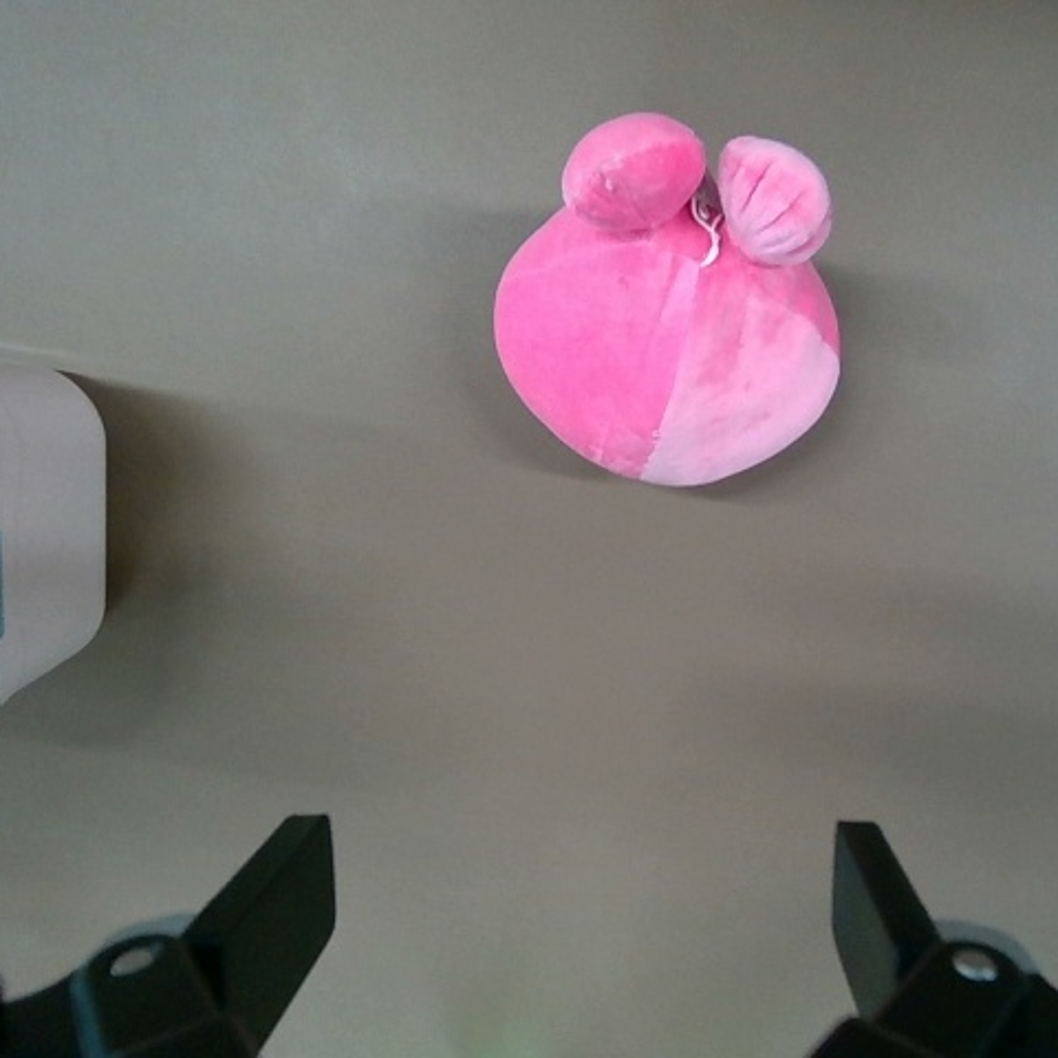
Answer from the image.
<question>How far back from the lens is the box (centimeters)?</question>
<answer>43.6</answer>
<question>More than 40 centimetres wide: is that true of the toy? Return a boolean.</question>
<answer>false</answer>
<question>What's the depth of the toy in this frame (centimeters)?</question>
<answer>38.5</answer>
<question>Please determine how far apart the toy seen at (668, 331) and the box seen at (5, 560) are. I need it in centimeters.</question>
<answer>36.0</answer>
